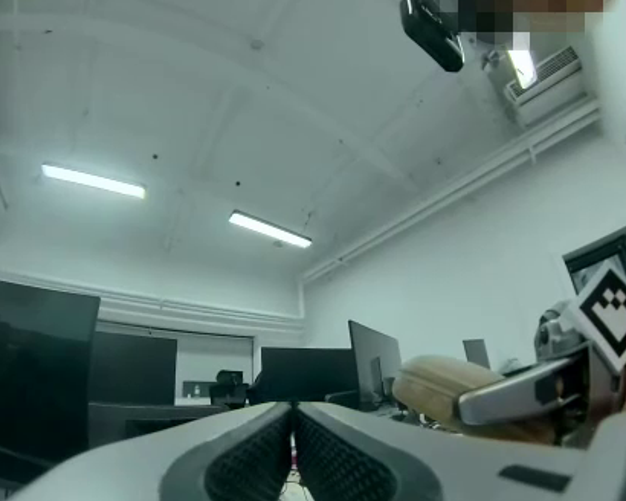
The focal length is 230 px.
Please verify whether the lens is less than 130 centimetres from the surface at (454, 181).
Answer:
no
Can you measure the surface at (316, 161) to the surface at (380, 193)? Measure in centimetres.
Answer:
Estimated: 109.8 centimetres.
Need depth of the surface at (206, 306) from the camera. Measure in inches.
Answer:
The camera is 121.5 inches from the surface at (206, 306).
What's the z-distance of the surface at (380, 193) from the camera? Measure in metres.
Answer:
It's 3.338 metres away.
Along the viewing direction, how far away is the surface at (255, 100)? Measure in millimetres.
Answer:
Its depth is about 2105 millimetres.
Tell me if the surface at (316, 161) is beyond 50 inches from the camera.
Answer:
yes
